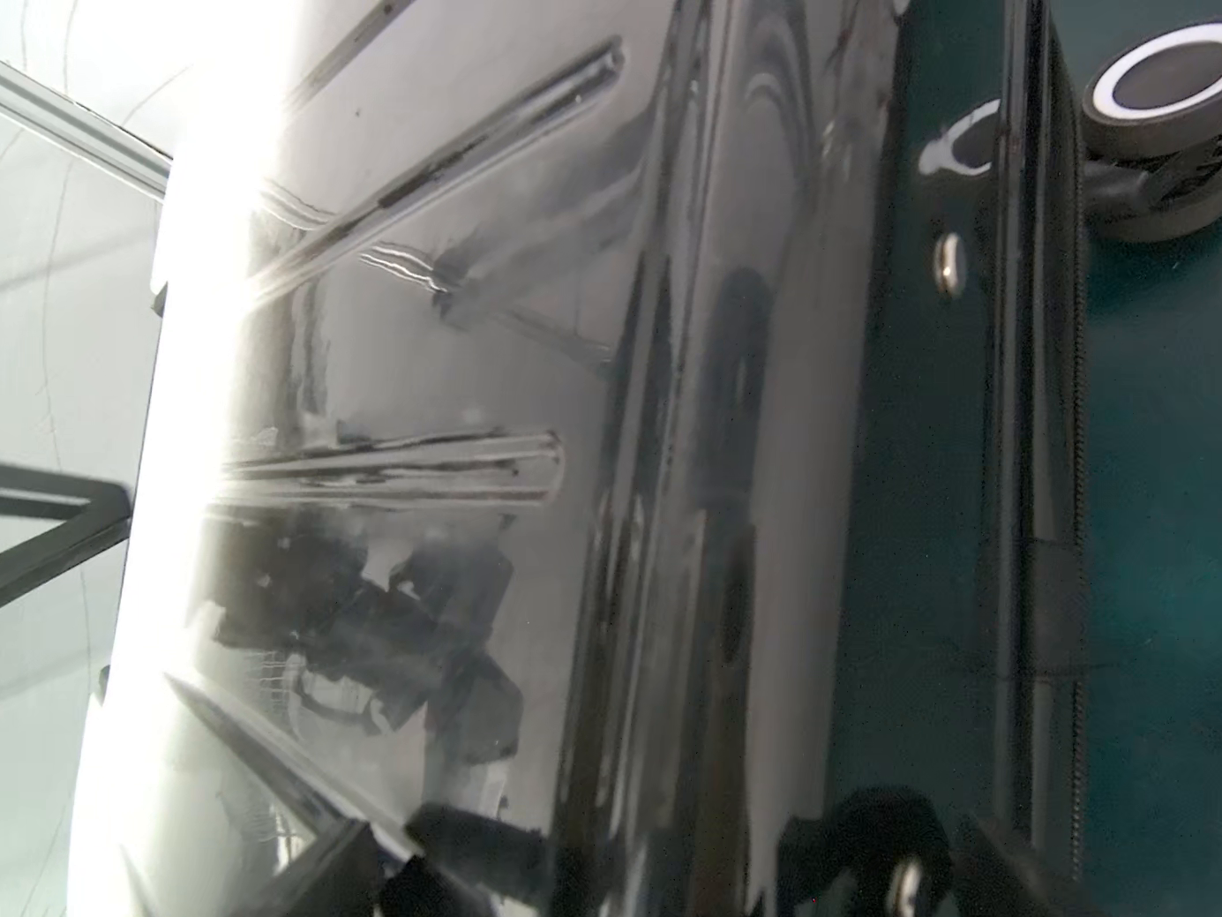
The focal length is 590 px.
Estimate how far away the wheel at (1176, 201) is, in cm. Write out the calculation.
Actual size: about 3.1 cm
Edges: (1162, 159), (1188, 234)
Apparent size = sqrt((1188 - 1162)^2 + (234 - 159)^2) = 79 px
Distance from the camera = focal length * actual size / apparent size = 590 * 3.1 / 79 = 23.2 cm
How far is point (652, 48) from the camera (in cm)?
9.0
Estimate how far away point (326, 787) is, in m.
0.115
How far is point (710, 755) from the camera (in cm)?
7.5
